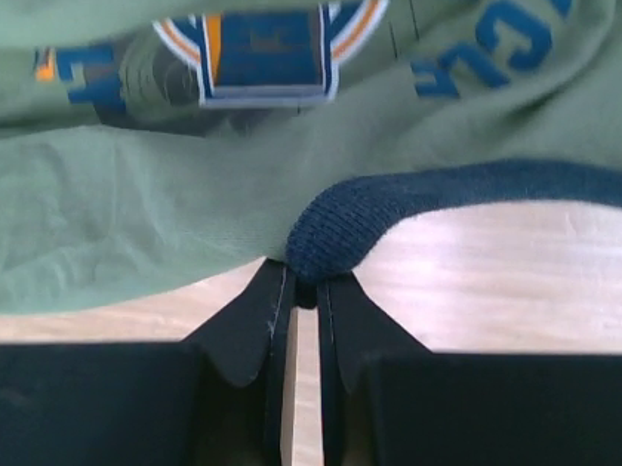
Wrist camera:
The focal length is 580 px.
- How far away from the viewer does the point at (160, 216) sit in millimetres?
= 264
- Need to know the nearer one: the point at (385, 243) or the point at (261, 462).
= point at (261, 462)
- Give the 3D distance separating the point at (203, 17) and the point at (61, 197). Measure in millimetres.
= 116
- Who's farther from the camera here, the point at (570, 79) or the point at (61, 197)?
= point at (61, 197)
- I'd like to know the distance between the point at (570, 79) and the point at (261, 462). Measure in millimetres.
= 188
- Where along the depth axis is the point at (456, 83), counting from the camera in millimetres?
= 221
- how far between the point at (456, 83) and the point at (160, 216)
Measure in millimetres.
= 142
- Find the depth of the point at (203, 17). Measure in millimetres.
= 239
